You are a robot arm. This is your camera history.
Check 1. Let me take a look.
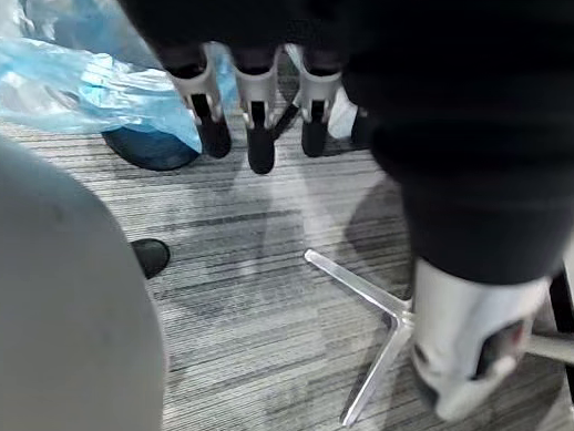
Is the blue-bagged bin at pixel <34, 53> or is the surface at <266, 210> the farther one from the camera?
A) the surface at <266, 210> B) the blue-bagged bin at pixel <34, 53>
A
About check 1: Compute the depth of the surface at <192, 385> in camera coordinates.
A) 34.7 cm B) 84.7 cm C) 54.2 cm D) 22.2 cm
C
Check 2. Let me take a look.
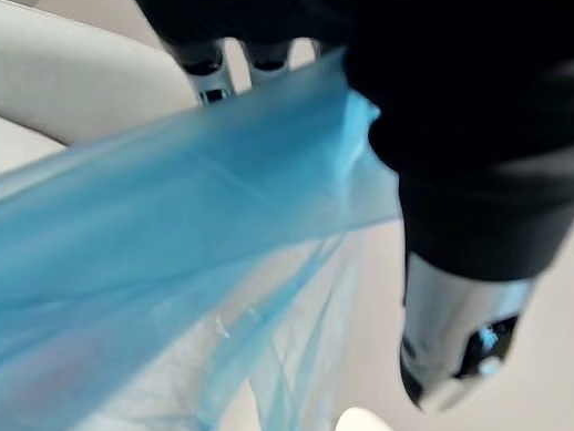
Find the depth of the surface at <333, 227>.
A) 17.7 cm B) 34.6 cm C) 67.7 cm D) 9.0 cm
A
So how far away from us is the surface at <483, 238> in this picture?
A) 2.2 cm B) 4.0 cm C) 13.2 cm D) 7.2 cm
D
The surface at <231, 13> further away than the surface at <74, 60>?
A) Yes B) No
B
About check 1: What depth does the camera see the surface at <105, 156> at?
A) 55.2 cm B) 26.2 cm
A
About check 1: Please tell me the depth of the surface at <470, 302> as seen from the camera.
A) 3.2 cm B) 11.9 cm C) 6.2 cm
C
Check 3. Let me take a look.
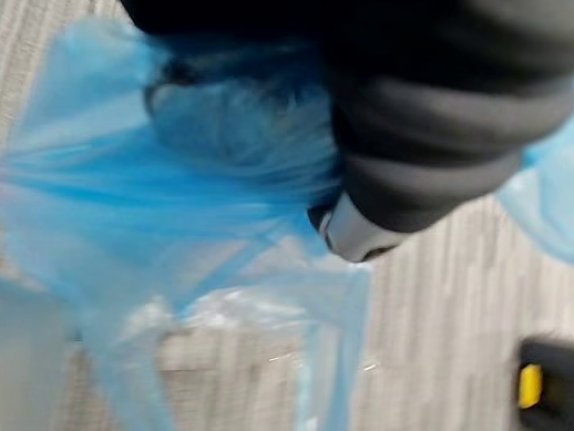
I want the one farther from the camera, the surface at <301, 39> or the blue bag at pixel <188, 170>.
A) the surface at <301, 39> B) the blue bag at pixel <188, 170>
B
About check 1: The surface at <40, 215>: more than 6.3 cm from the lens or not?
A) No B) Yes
B
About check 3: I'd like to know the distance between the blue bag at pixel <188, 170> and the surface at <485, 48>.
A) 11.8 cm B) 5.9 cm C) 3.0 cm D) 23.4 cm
A
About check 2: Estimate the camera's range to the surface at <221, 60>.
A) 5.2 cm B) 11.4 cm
B
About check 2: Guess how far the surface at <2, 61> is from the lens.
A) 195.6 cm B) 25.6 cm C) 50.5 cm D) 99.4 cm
C
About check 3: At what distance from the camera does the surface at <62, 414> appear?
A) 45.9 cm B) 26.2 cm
A
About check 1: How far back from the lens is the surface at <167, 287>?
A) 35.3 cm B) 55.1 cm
B
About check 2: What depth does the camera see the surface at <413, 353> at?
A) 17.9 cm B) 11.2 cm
B
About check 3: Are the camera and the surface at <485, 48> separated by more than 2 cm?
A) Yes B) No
A
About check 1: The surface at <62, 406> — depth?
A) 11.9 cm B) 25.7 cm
A
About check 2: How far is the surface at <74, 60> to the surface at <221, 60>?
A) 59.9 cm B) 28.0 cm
A
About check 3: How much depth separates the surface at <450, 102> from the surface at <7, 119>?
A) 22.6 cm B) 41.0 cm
B
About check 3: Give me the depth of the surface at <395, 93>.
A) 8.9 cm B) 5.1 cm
B
